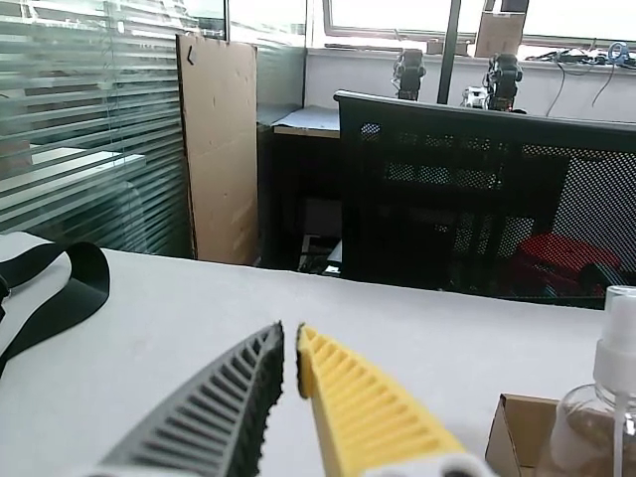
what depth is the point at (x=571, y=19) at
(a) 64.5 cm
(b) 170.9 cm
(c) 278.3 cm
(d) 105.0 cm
(b)
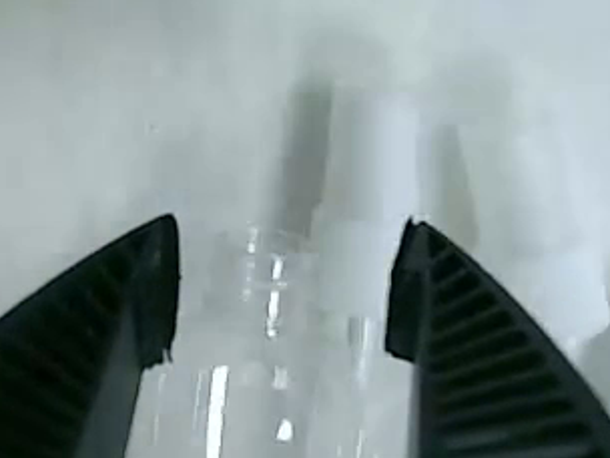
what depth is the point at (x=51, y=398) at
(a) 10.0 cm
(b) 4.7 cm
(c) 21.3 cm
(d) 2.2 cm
(a)
